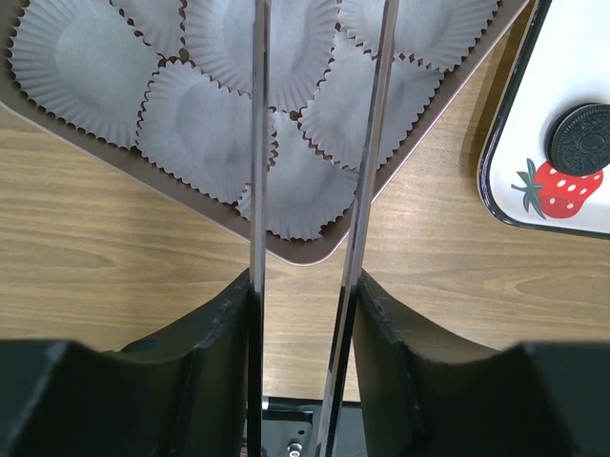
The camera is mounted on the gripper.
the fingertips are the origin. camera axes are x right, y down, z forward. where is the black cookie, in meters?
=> (0.171, -0.076, 0.081)
